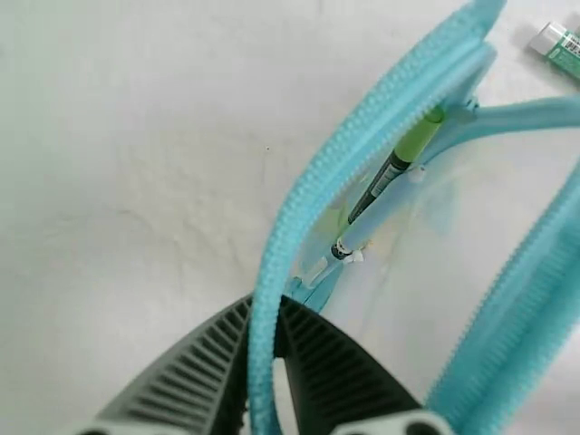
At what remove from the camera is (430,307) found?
28.5 cm

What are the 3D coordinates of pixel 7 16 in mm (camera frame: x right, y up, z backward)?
(-221, 158, -316)

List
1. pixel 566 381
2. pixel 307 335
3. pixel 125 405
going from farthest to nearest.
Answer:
pixel 566 381
pixel 307 335
pixel 125 405

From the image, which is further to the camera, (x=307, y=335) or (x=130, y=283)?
(x=130, y=283)

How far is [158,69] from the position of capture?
30.7 centimetres

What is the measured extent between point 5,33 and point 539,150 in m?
0.408

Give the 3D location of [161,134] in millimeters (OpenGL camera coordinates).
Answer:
(-96, 62, -303)

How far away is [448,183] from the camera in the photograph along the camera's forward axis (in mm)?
290

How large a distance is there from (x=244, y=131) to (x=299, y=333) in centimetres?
21.4

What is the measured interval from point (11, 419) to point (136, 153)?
0.209 meters

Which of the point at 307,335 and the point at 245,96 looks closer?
the point at 307,335

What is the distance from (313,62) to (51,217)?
0.223 m

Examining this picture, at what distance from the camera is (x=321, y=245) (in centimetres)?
28.8

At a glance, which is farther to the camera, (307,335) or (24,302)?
(24,302)

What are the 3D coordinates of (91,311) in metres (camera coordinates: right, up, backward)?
(-0.143, -0.066, -0.294)

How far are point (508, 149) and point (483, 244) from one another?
0.069 metres

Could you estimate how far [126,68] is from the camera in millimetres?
308

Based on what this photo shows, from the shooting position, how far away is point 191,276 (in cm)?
29.3

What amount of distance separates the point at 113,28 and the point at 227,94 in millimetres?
102

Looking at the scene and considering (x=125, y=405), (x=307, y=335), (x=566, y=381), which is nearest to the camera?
(x=125, y=405)

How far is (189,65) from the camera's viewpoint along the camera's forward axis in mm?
306

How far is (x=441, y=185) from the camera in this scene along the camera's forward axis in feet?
0.952

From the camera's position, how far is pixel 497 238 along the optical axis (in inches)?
11.24
